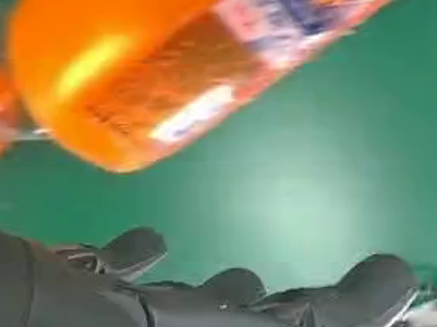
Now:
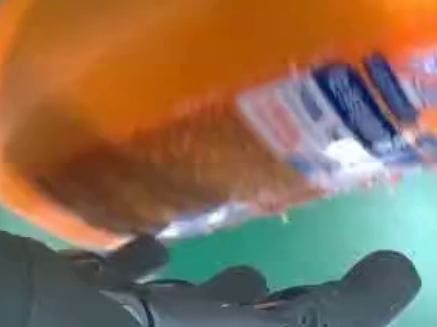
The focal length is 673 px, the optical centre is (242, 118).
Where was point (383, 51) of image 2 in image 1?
out of view
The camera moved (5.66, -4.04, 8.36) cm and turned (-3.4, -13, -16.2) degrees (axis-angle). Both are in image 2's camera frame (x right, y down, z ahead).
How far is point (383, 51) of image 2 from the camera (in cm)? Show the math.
Same point in image 1: out of view, so can't triangulate
Depth ~ 12.4 cm
